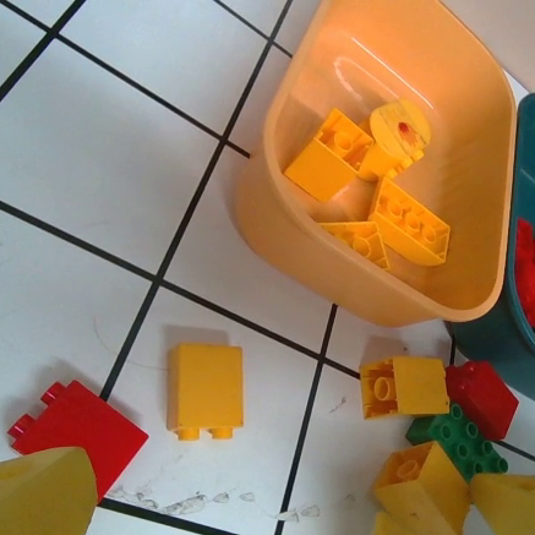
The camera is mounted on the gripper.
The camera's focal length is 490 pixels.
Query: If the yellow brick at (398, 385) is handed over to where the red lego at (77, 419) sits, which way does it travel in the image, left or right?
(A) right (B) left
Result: (B)
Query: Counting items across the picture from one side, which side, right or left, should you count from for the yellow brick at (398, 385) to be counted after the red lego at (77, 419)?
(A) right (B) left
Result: (B)
